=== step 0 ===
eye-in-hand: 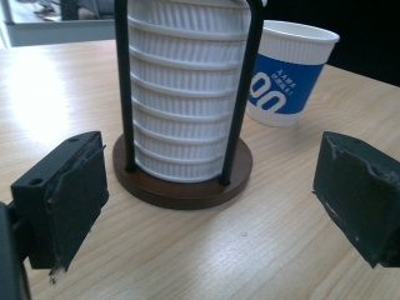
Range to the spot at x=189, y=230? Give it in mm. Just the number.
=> 162
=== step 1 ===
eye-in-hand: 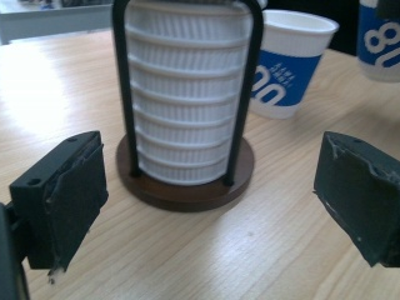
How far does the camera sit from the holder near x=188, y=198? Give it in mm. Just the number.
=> 174
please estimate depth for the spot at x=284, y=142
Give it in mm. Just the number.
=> 251
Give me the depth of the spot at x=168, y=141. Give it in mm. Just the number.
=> 162
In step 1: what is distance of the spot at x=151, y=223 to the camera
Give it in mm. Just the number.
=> 170
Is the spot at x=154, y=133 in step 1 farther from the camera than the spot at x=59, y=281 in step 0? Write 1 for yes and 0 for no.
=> 1
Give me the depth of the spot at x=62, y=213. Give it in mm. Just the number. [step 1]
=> 72
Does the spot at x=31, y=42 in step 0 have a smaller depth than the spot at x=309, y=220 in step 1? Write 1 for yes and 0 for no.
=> 0
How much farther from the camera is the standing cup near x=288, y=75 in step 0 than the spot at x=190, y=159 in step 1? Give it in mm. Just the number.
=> 81
